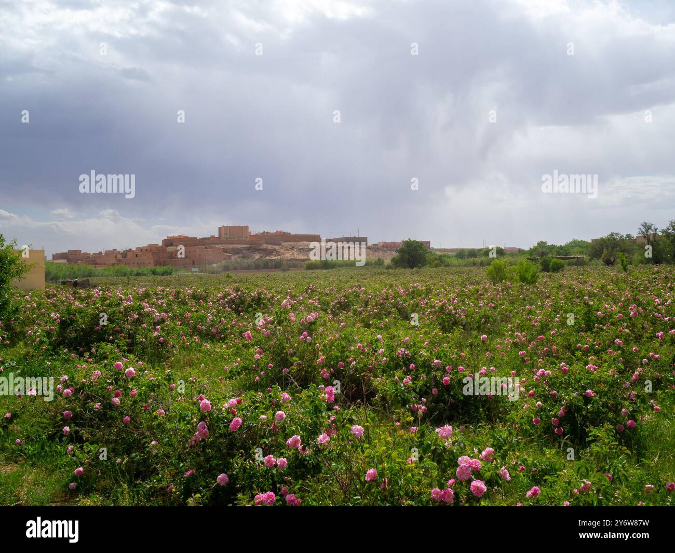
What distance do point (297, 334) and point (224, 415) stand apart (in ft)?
10.7

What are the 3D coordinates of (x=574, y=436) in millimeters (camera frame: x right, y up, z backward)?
(2516, -1707, -4469)

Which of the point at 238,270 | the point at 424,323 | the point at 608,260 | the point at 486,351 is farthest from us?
the point at 238,270

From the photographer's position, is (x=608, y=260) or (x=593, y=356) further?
(x=608, y=260)

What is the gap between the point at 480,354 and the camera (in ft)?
23.0

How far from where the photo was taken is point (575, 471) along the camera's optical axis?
3285 mm

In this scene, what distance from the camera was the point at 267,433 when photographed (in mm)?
3355

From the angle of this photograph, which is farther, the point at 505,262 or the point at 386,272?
the point at 386,272

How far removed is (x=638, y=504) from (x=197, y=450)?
3155 mm

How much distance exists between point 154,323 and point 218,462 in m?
7.13

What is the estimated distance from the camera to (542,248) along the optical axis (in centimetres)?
7731

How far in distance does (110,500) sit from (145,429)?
687mm

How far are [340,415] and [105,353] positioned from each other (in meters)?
4.53

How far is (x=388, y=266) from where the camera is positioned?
66.7 metres

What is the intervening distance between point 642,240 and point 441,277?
35.5 m

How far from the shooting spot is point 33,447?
4.47 m

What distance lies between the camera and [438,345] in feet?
20.9

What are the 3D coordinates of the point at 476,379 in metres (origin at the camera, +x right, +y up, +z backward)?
(1.74, -1.29, -5.25)

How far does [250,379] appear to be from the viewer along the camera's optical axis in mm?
6297

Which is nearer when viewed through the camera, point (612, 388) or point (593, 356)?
point (612, 388)

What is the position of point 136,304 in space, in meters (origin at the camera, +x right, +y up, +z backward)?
(-4.41, -0.61, -9.24)

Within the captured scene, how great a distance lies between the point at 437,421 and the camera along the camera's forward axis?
511 centimetres
